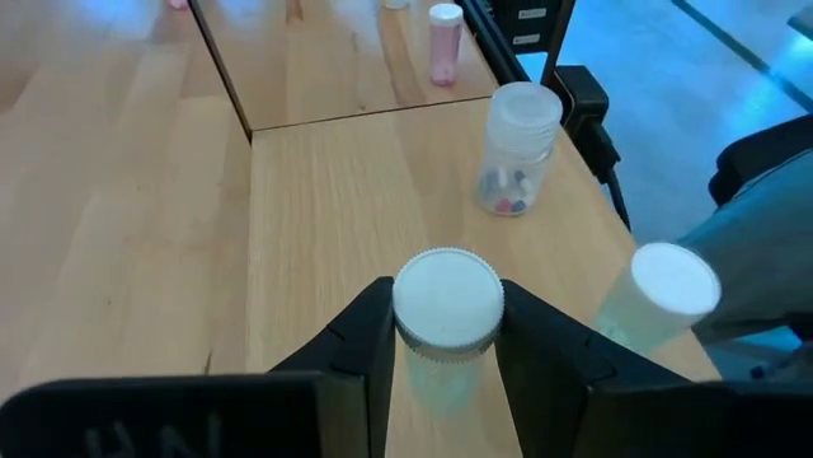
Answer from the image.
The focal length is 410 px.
Query: Width of the white ribbed cap seen at 526,106 please.
Result: 1.2 inches
Query: How far away does the white ribbed cap seen at 526,106 sit from the point where this was shot?
Result: 7.2 inches
Query: What is the distance between the camera and the pink bottle seen at 441,32?
Result: 13.1 inches
Query: How far do you reckon the pink bottle seen at 441,32 is from the white ribbed cap seen at 526,106?
Result: 7.3 inches
